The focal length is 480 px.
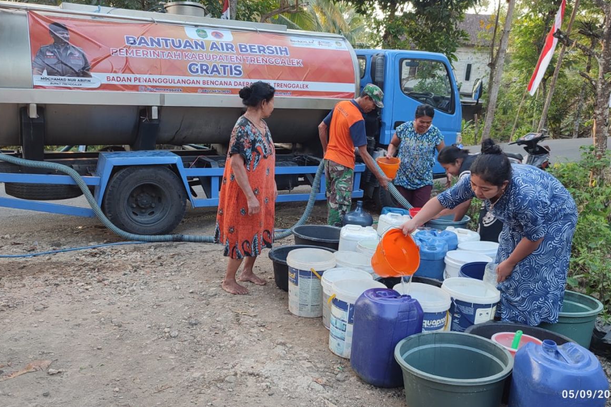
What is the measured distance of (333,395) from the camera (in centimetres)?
274

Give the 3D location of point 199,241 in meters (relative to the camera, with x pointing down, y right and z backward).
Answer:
(0.43, -1.20, -5.42)

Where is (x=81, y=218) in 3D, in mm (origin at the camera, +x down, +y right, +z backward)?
(206, -3073, -6569)

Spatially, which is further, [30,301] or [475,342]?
[30,301]

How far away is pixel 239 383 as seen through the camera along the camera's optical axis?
2804mm

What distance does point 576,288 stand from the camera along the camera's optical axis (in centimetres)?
428

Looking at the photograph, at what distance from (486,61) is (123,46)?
23.0 meters

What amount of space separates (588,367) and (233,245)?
8.35ft

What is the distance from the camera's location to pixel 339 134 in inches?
192

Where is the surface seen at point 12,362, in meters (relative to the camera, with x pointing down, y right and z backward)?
(0.97, -1.79, -2.92)

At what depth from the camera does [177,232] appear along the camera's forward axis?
6087mm

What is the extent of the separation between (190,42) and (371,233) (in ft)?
10.3

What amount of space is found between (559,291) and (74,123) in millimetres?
4984

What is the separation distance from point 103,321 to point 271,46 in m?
3.89

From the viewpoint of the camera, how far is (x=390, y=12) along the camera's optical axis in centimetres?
1147

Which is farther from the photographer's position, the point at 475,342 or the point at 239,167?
the point at 239,167

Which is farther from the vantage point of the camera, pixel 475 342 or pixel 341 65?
pixel 341 65

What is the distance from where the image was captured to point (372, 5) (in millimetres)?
11596

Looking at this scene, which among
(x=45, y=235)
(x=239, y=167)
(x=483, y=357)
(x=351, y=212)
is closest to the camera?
(x=483, y=357)

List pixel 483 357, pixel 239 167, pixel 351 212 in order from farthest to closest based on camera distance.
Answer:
1. pixel 351 212
2. pixel 239 167
3. pixel 483 357

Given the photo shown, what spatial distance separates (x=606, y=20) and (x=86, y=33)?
6.12 m

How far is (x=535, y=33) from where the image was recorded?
1553 centimetres

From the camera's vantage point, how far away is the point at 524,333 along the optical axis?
2858 millimetres
